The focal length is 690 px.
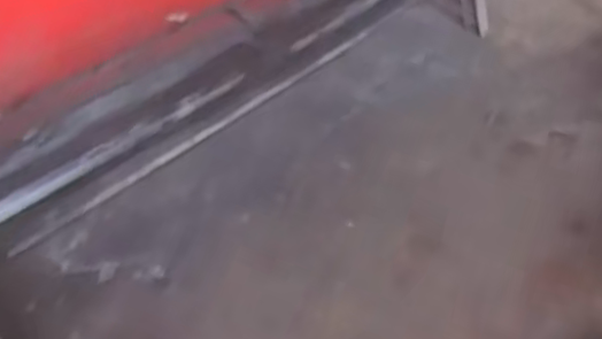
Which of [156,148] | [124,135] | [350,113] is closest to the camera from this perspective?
[124,135]

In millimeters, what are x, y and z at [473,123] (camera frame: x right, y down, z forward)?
(524, -141, 2019)

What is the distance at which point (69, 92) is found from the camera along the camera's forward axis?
1.675 m

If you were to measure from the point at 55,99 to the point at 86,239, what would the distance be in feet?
1.158

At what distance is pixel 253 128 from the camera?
74.18 inches

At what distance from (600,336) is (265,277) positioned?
0.811m

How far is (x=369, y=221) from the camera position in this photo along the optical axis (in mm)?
1757

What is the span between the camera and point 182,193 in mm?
1841

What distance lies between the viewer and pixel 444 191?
1.729 m

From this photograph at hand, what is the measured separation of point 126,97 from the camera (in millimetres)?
1693

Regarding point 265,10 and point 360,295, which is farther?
point 265,10

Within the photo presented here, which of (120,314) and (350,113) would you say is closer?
(120,314)

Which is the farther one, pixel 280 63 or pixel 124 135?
pixel 280 63

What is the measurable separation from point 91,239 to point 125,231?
7.8 centimetres

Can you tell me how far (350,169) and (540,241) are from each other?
606mm

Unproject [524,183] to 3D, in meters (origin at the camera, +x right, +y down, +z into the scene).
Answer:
(0.591, 0.035, 1.742)

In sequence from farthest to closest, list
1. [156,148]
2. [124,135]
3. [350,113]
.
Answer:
[350,113]
[156,148]
[124,135]

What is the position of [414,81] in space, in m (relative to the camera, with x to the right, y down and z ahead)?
(0.380, -0.295, 2.254)

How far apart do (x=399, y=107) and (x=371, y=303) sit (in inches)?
32.74

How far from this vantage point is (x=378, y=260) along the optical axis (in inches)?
64.79

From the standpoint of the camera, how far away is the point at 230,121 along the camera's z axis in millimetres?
1862

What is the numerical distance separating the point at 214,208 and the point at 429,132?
615mm

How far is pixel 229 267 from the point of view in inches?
65.44
